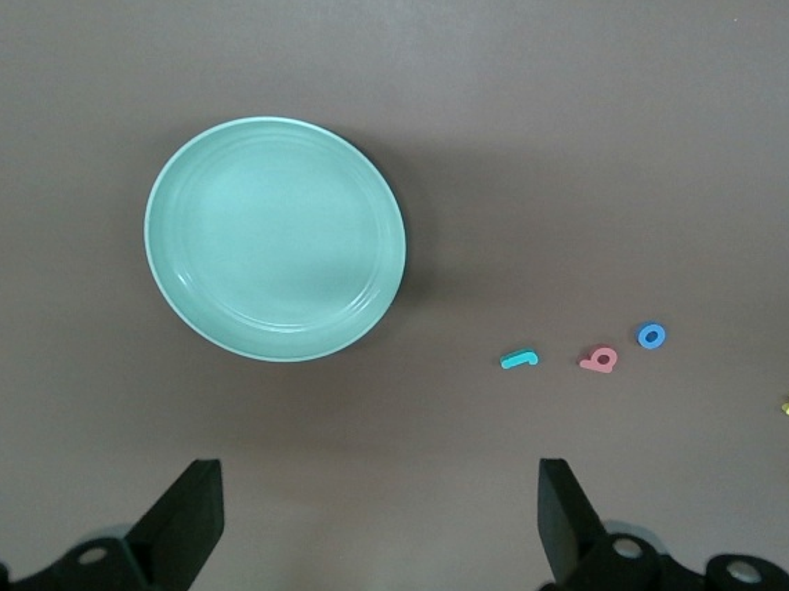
The breadth of the green plate at column 275, row 234 is about 0.20 m.
The z-distance from the camera to the green plate at column 275, row 234 is 0.43 m.
